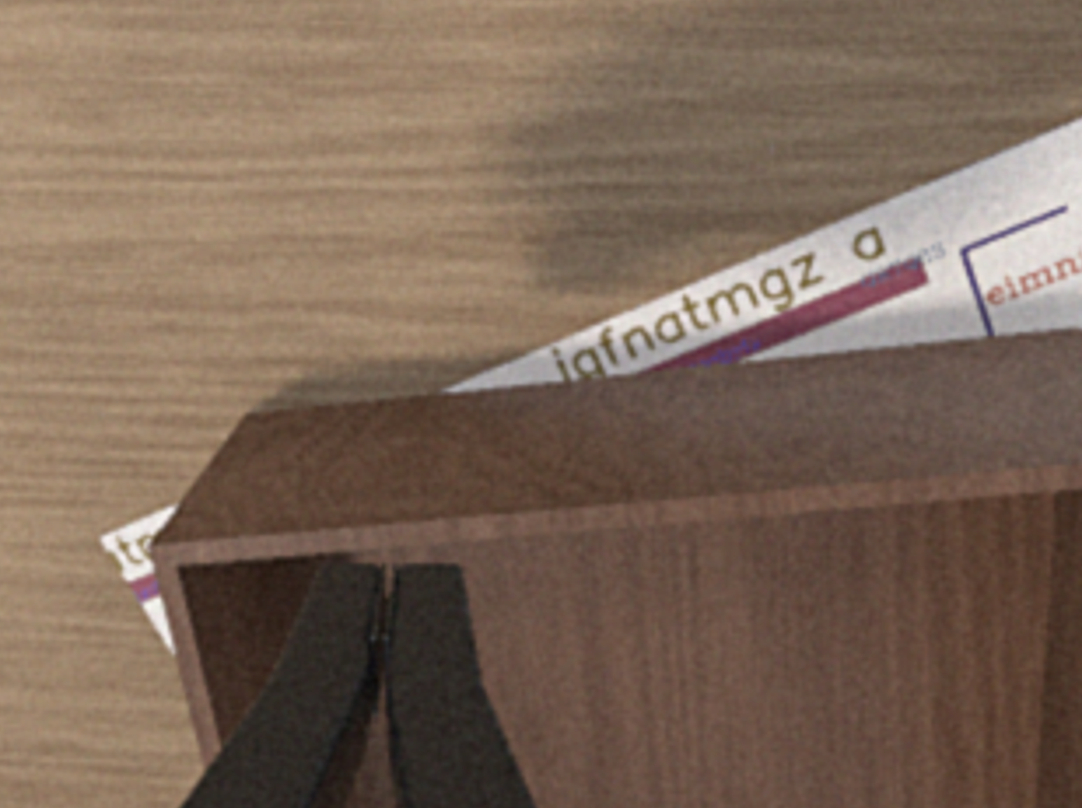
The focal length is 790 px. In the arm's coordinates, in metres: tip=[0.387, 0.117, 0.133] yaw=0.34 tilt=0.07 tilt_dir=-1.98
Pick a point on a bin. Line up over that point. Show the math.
Bin: pixel (821, 655)
Going straight down, the gripper lands at: (437, 350)
Offset right in the picture ≈ 0.120 m
Offset up in the picture ≈ -0.100 m
Picture right, in the arm's axes = (cos(yaw), sin(yaw)) = (cos(0.34), sin(0.34)) = (0.943, 0.333)
Picture up, in the arm's axes = (-sin(yaw), cos(yaw)) = (-0.333, 0.943)
Move = offset right × picture right + offset up × picture up = 0.120 × (0.943, 0.333) + (-0.100) × (-0.333, 0.943) = (0.146, -0.054) m
Target = tip + move = (0.387, 0.117) + (0.146, -0.054) = (0.533, 0.063) m
Length of the move = √(0.146² + (-0.054)²) = 0.156 m
Lined up already (within 0.02 m)? 0.156 ≥ 0.02, so no
